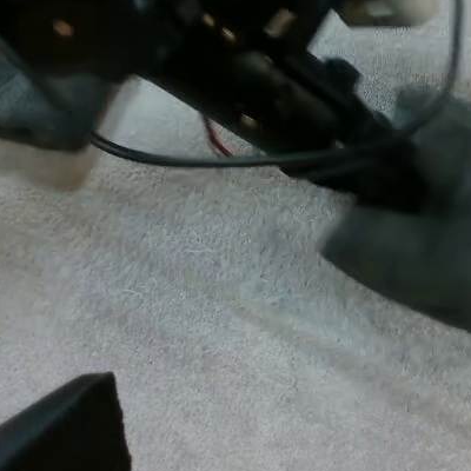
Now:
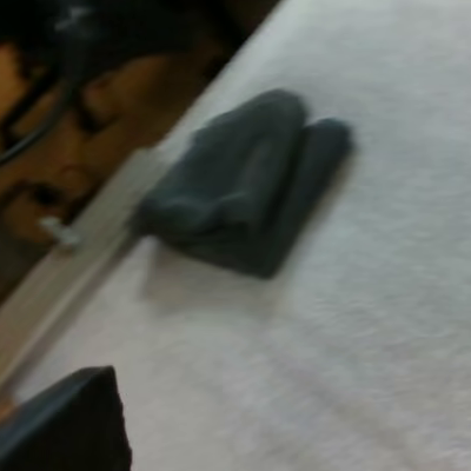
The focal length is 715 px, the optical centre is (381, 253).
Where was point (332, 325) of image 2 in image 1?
[151, 187]
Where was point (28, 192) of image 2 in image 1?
out of view
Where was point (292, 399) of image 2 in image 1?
[112, 261]
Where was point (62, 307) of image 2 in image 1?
out of view
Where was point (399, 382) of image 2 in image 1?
[223, 235]
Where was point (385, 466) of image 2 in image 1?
[212, 313]
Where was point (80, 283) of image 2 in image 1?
out of view
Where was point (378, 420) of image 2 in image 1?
[203, 272]
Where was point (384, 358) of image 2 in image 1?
[207, 215]
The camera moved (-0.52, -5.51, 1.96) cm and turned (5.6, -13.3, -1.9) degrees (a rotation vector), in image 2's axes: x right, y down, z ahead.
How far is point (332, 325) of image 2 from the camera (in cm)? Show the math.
Same point in image 1: (151, 187)
Lens distortion: small
With the camera's turn undone = (151, 187) rotated by (-5.6, 13.3, 1.9) degrees = (326, 254)
Disparity in y = 254 - 325 = -71 px
Pixels from centre = 254 - 253 = 1 px
Depth = (focal length · move down - pixels from centre · move ahead) / disparity = (715 · (-5.51) - 1 · 1.96) / (-71) = (-3939.65 - 1.96) / (-71) = -3941.61 / (-71) = 55.5 cm
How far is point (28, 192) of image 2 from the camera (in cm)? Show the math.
Same point in image 1: out of view, so can't triangulate
Depth ≈ 240.0 cm
